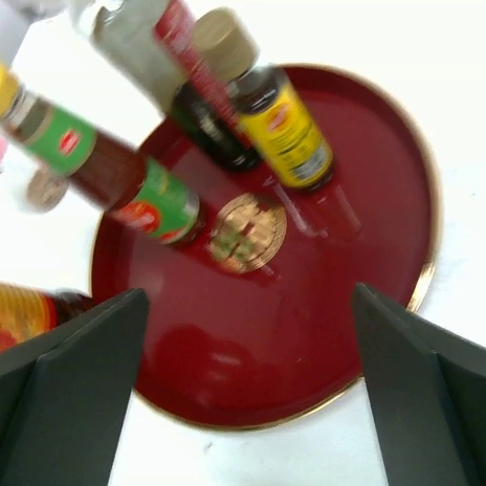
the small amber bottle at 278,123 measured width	3.6 cm
